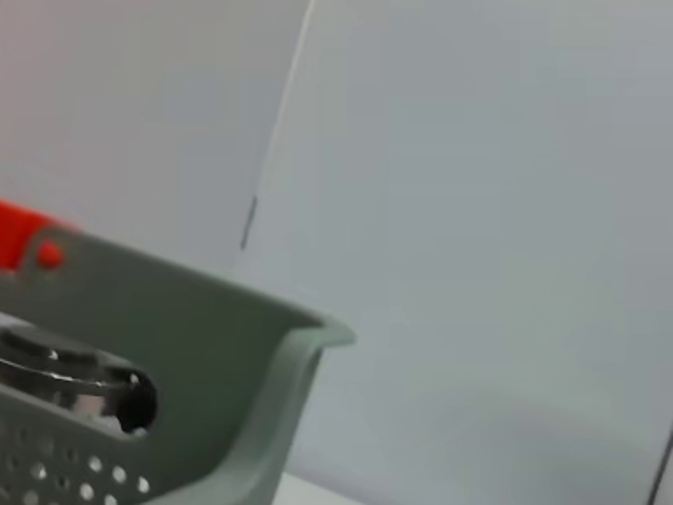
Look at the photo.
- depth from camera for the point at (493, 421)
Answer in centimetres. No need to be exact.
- 85cm, roughly.
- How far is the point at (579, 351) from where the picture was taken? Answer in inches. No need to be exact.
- The camera is 33in from the point at (579, 351).
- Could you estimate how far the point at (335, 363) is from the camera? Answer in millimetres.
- It's about 896mm away.
